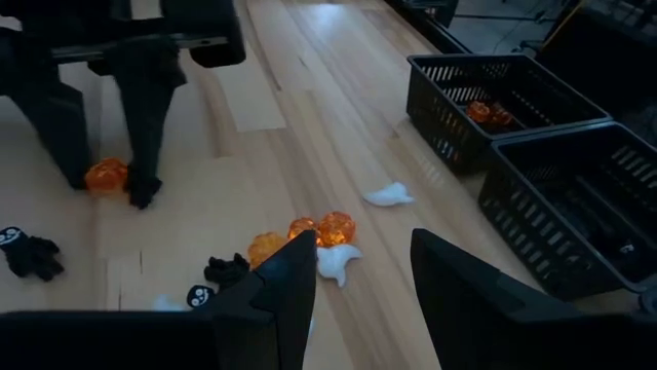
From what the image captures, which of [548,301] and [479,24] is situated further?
[479,24]

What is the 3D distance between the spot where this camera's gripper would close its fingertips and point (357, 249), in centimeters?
10.7

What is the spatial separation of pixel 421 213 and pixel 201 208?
15.1 centimetres

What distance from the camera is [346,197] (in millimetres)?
239

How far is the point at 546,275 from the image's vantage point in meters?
0.205

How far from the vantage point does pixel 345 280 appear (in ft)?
0.672

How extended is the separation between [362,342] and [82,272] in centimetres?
15.4

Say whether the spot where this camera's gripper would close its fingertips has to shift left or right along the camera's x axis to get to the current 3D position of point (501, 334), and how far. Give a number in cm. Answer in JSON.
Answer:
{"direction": "right", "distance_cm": 2.0}

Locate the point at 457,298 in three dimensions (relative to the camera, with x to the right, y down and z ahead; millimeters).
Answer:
(28, 25, 75)

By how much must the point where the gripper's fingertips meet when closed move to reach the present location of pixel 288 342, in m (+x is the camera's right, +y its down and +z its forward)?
(-0.020, 0.014, -0.039)

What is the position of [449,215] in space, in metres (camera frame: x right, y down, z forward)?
(0.086, 0.022, 0.246)

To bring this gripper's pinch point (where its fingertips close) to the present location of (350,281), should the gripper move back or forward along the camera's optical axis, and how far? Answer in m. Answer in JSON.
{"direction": "forward", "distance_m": 0.096}

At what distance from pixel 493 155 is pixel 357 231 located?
0.103 meters

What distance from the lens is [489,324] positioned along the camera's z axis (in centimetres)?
6.2

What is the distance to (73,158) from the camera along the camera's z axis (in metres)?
0.203

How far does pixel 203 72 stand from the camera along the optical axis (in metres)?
0.306

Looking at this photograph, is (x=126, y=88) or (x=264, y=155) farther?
(x=264, y=155)

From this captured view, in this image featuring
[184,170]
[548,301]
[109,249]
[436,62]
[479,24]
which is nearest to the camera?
[548,301]

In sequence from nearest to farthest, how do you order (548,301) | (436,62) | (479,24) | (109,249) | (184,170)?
(548,301), (109,249), (184,170), (436,62), (479,24)

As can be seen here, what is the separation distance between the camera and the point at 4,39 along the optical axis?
18.5 centimetres

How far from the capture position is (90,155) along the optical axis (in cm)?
21.5

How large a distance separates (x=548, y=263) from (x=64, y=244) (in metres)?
0.282

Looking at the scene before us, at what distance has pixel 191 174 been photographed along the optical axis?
0.227 metres

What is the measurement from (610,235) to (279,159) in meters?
0.277

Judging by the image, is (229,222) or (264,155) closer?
(229,222)

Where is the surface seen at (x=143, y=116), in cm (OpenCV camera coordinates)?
(-11.6, -4.2, 20.3)

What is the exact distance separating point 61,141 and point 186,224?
0.296 ft
